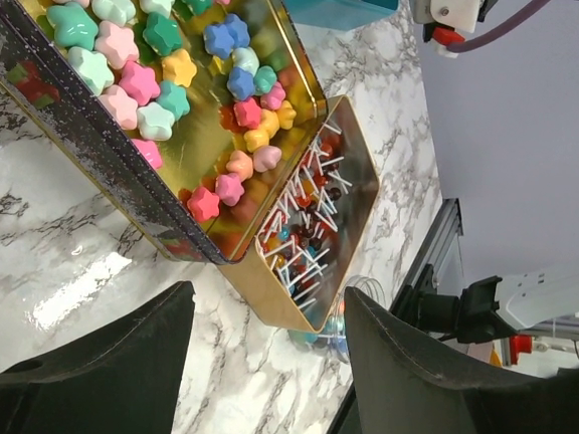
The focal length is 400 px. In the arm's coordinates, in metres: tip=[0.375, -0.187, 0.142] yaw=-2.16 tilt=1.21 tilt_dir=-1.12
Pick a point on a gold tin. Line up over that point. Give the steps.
Gold tin: at (251, 276)
Where the gripper would land: (100, 287)
Gap right in the image ≈ 0.099 m
Gap up in the image ≈ 0.005 m
Image right, in the arm's axes = (cos(yaw), sin(yaw)) = (cos(-2.16), sin(-2.16)) = (-0.556, -0.831)
Image up, in the arm's axes = (-sin(yaw), cos(yaw)) = (0.831, -0.556)
Move = gap right · image right + gap up · image up = 0.099 · (-0.556, -0.831) + 0.005 · (0.831, -0.556) = (-0.051, -0.085) m
Goal = tip + move = (0.375, -0.187) + (-0.051, -0.085) = (0.324, -0.272) m
Distance to move = √((-0.051)² + (-0.085)²) = 0.099 m
Lined up already (within 0.02 m)? 0.099 ≥ 0.02, so no
